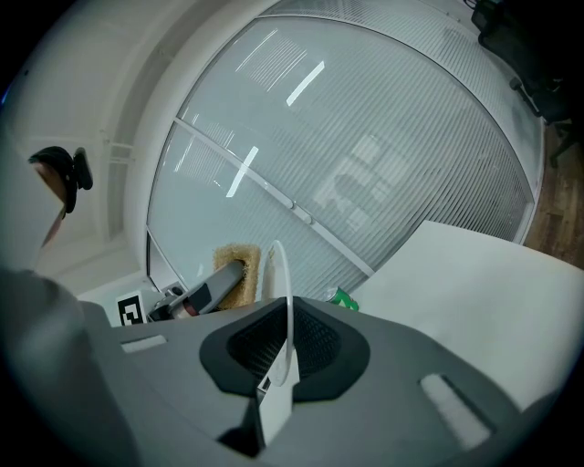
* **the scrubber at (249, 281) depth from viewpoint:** 15.5 cm.
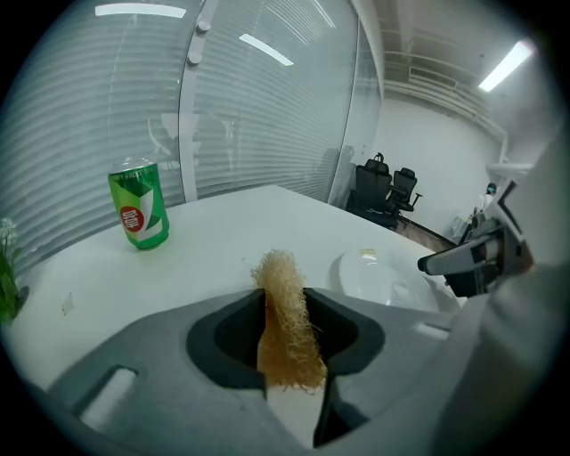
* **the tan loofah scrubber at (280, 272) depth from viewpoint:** 9.1 cm.
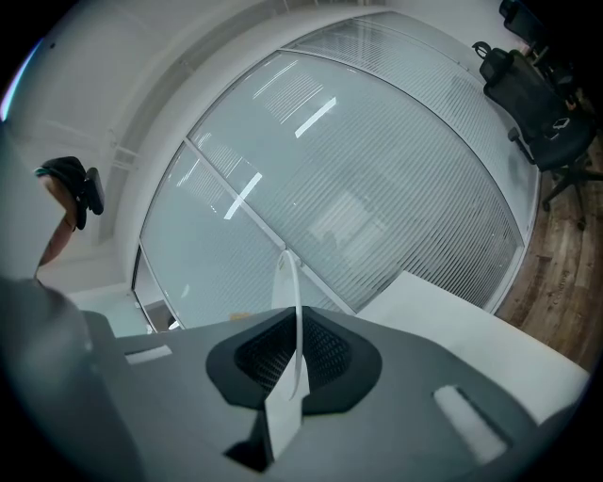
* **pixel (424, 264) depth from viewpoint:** 50.0 cm.
